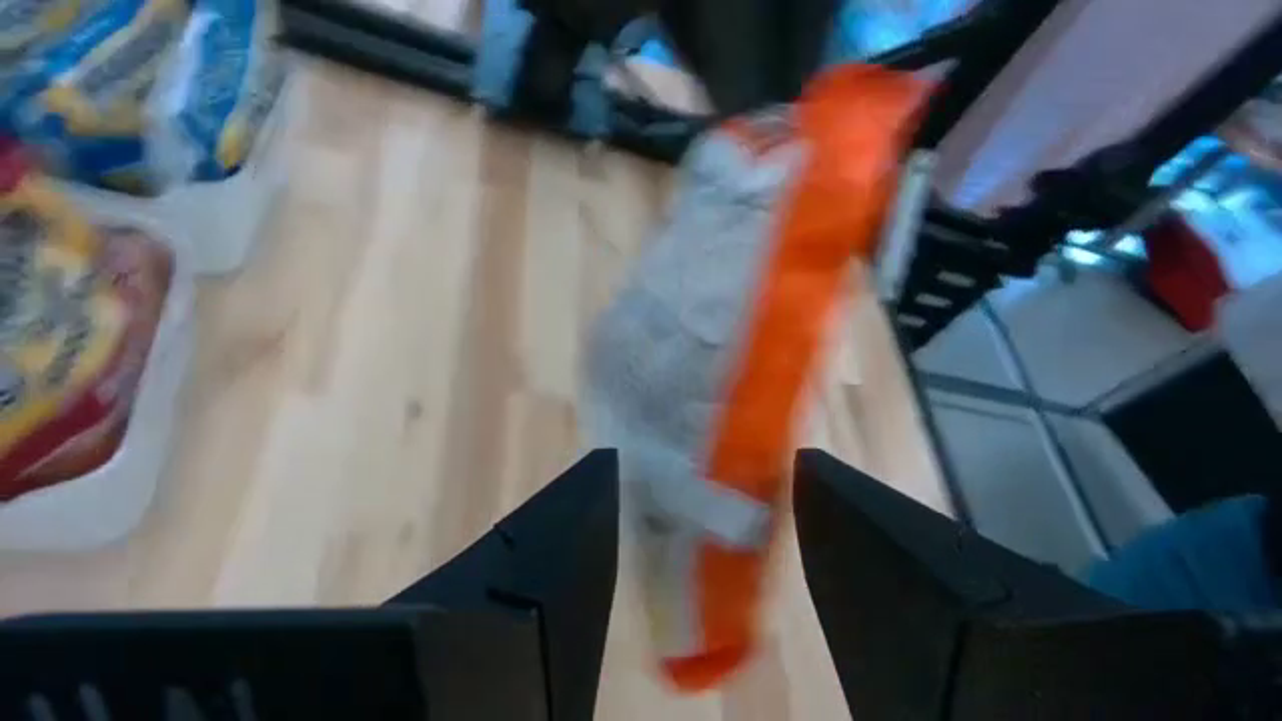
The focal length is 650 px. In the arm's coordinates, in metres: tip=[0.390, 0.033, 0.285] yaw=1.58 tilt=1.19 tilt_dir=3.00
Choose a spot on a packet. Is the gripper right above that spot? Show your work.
Packet: pixel (752, 381)
Spot straight below the gripper: (706, 480)
Error right in the picture ≈ 0.001 m
Error up in the picture ≈ 0.010 m
Picture right, in the arm's axes = (cos(yaw), sin(yaw)) = (cos(1.58), sin(1.58)) = (-0.009, 1.000)
Picture up, in the arm's axes = (-sin(yaw), cos(yaw)) = (-1.000, -0.009)
Move = error right × picture right + error up × picture up = 0.001 × (-0.009, 1.000) + 0.010 × (-1.000, -0.009) = (-0.010, 0.001) m
Target = tip + move = (0.390, 0.033) + (-0.010, 0.001) = (0.380, 0.034) m
Length of the move = √((-0.010)² + 0.001²) = 0.010 m
Lined up (within 0.02 m)? 0.010 < 0.02, so yes
